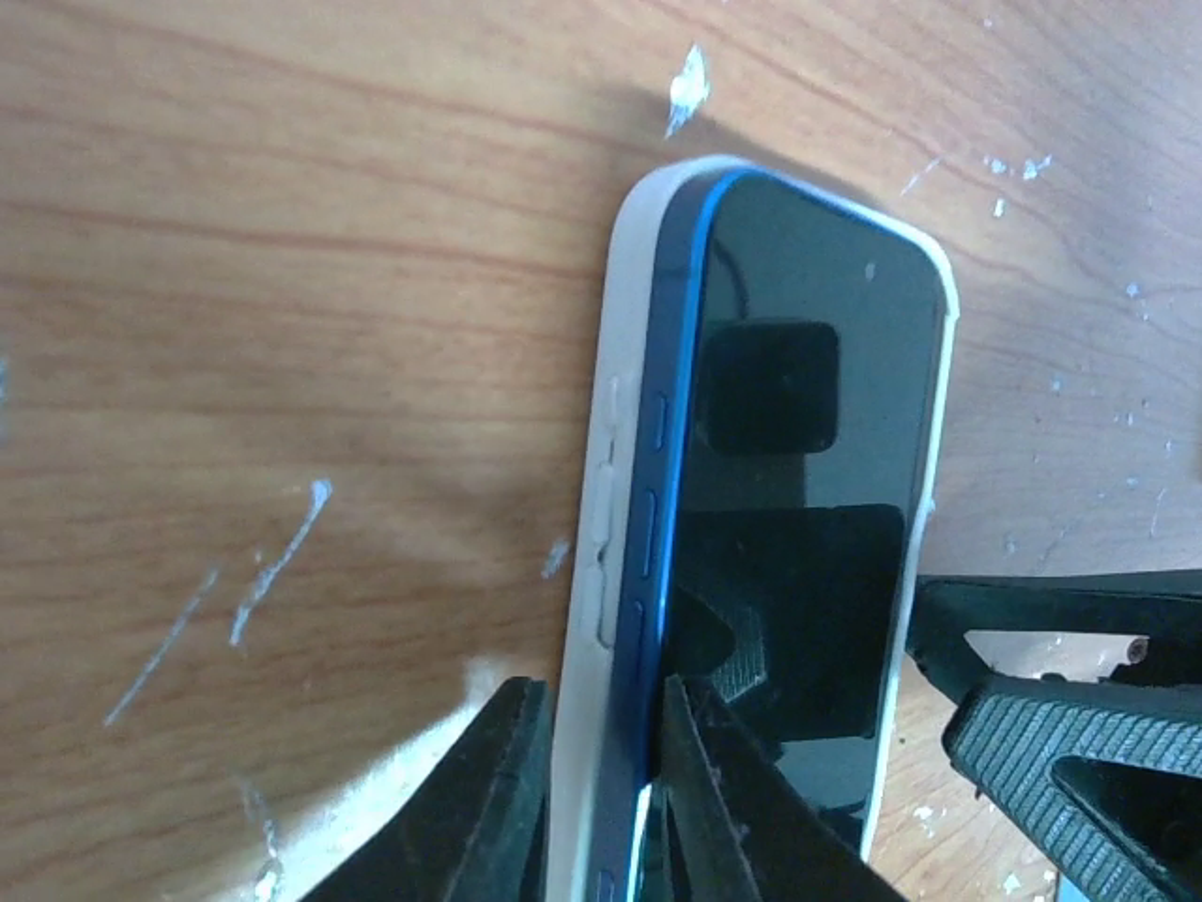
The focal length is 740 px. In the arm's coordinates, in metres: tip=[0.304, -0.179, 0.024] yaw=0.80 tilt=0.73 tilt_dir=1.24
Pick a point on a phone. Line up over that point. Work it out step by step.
Phone: pixel (770, 386)
Where the gripper would land: (605, 722)
Gap right in the image ≈ 0.028 m
Gap up in the image ≈ 0.043 m
Image right, in the arm's axes = (cos(yaw), sin(yaw)) = (cos(0.80), sin(0.80)) = (0.697, 0.717)
Image up, in the arm's axes = (-sin(yaw), cos(yaw)) = (-0.717, 0.697)
Move = gap right × image right + gap up × image up = 0.028 × (0.697, 0.717) + 0.043 × (-0.717, 0.697) = (-0.011, 0.050) m
Goal = tip + move = (0.304, -0.179) + (-0.011, 0.050) = (0.293, -0.129) m
Distance to move = √((-0.011)² + 0.050²) = 0.051 m
Lined up before the move (within 0.02 m)? 0.051 ≥ 0.02, so no
